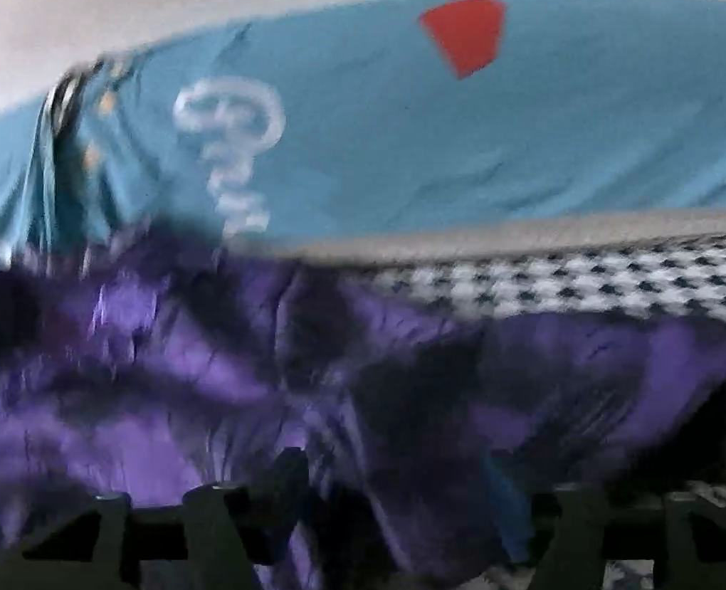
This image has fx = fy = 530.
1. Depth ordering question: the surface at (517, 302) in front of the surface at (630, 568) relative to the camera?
No.
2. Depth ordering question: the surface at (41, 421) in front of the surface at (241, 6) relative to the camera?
Yes.
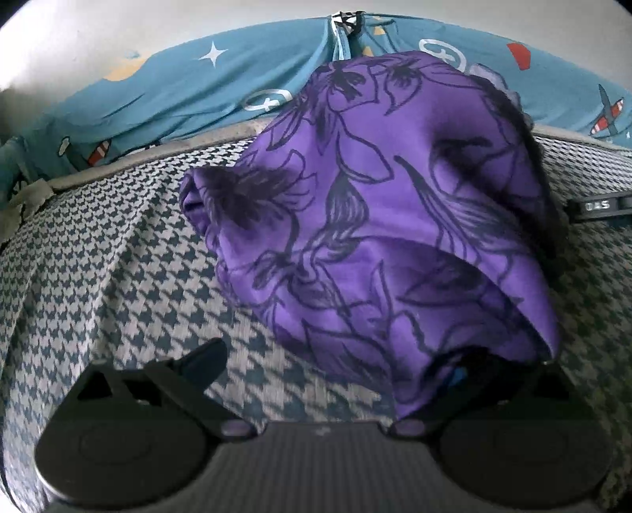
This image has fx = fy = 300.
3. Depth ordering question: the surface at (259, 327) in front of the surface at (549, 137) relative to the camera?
Yes.
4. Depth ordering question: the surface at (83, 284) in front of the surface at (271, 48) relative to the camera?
Yes.
